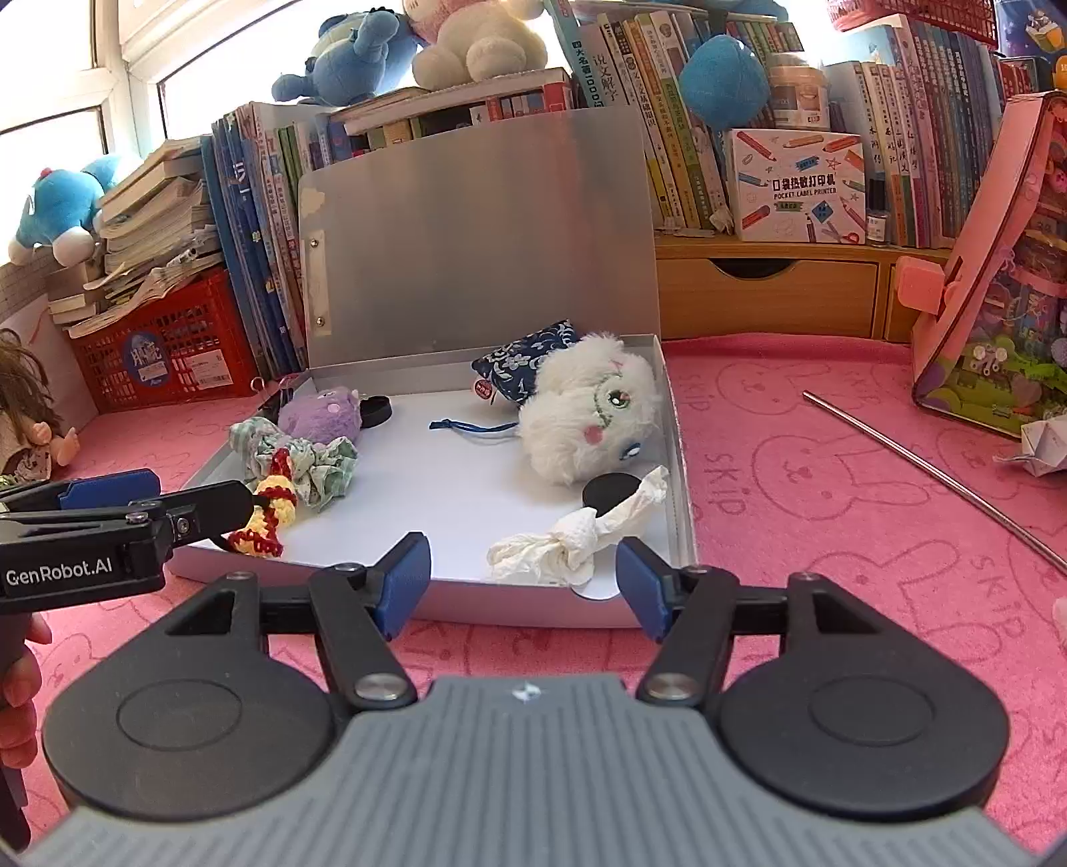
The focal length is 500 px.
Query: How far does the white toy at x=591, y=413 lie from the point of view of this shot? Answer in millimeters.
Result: 256 millimeters or so.
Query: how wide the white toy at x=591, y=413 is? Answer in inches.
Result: 3.1 inches wide.
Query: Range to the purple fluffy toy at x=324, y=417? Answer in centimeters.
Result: The depth is 31.5 centimeters.
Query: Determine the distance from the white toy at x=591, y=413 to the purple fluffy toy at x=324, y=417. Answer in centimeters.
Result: It's about 17.9 centimeters.
